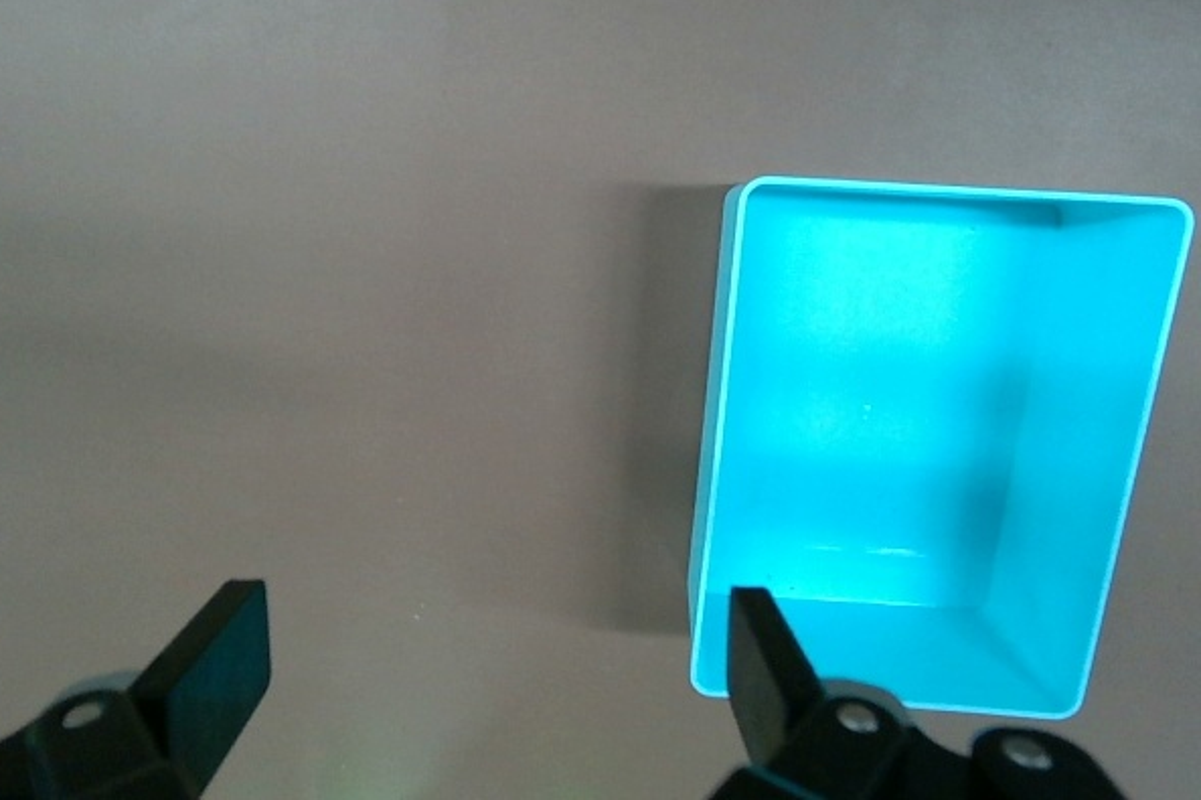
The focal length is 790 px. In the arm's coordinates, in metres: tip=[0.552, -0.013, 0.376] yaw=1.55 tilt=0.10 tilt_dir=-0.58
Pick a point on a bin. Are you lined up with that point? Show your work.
Bin: pixel (711, 436)
Going straight down, the gripper lands at: (564, 295)
Gap right in the picture ≈ 0.092 m
Gap up in the picture ≈ -0.077 m
Picture right, in the arm's axes = (cos(yaw), sin(yaw)) = (cos(1.55), sin(1.55)) = (0.021, 1.000)
Picture up, in the arm's axes = (-sin(yaw), cos(yaw)) = (-1.000, 0.021)
Move = gap right × picture right + gap up × picture up = 0.092 × (0.021, 1.000) + (-0.077) × (-1.000, 0.021) = (0.079, 0.090) m
New position = tip + move = (0.552, -0.013) + (0.079, 0.090) = (0.631, 0.077) m
Distance to move = √(0.079² + 0.090²) = 0.120 m
Lined up (within 0.02 m)? 0.120 ≥ 0.02, so no
